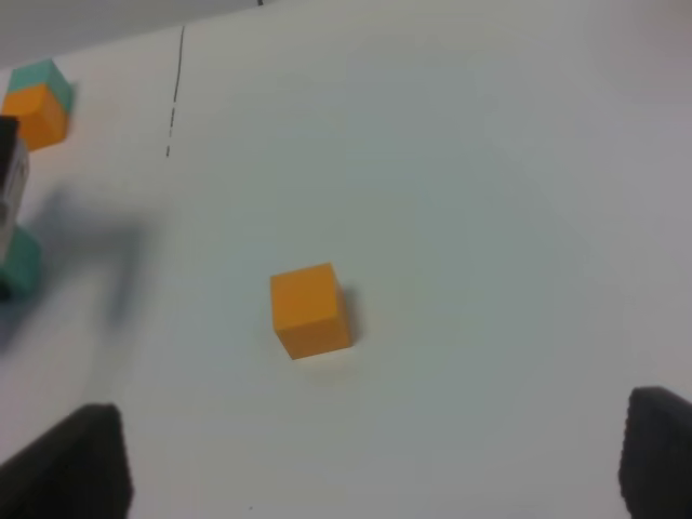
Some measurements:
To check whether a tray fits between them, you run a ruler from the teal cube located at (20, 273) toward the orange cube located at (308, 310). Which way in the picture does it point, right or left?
Right

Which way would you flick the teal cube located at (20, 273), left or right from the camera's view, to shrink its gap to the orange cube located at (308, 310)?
Right

